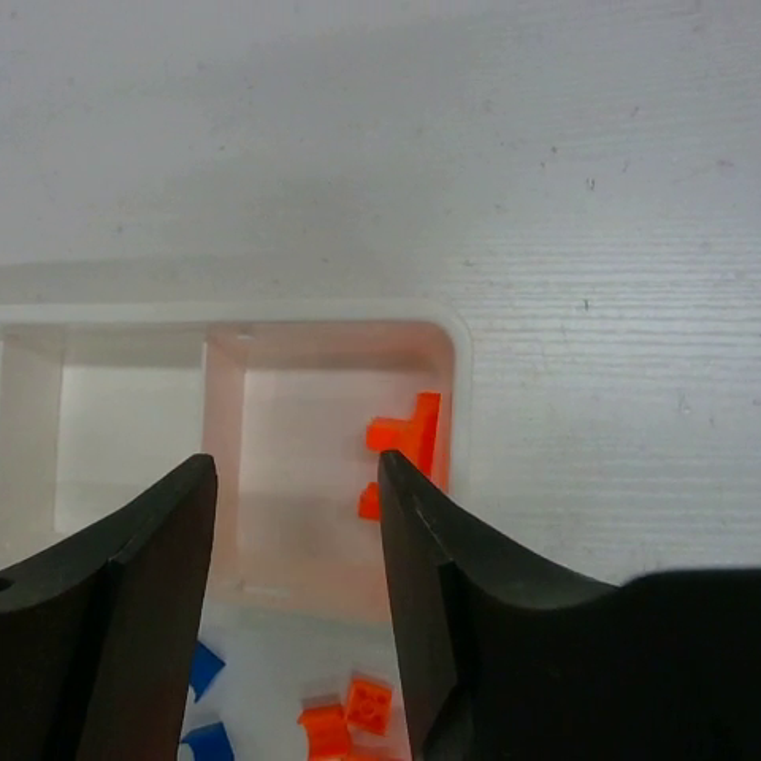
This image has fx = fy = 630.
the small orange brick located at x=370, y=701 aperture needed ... 1.6 cm
